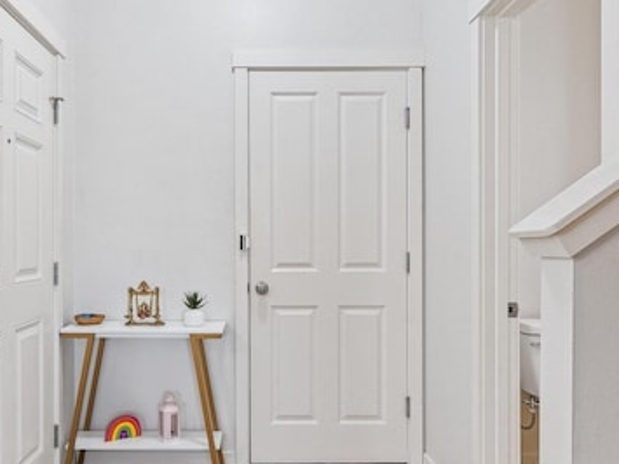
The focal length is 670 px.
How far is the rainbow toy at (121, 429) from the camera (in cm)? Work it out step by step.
Opposite edges: (105, 429), (142, 429)
Actual span ~ 16.2 cm
Apparent span = 142 - 105 = 37 px
Distance = focal length * actual span / apparent span = 670 * 16.2 / 37 = 293.4 cm
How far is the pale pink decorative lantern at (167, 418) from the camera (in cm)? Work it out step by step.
Opposite edges: (169, 391), (169, 439)
Actual span ~ 21.4 cm
Apparent span = 439 - 391 = 48 px
Distance = focal length * actual span / apparent span = 670 * 21.4 / 48 = 298.7 cm
